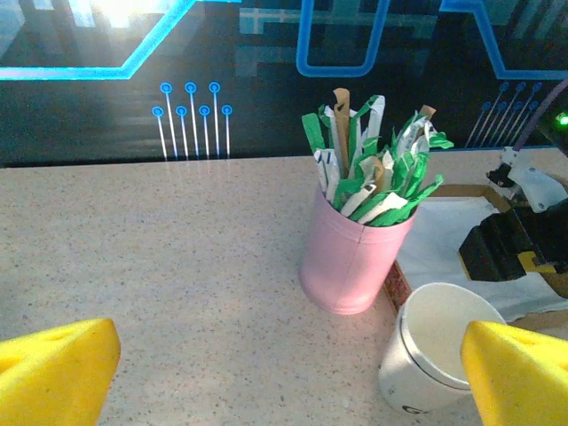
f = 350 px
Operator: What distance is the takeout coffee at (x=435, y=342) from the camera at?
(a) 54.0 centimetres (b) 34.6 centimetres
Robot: b
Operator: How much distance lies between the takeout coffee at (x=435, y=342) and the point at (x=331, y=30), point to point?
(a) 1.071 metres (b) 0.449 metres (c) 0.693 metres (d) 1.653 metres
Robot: b
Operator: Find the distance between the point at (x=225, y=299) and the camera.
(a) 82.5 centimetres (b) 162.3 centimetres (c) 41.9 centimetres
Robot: c
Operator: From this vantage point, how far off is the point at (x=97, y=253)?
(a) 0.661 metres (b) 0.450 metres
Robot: b
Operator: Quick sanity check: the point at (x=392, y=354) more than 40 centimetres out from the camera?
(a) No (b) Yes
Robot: a
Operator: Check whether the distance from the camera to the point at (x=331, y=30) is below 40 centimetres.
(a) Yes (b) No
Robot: b
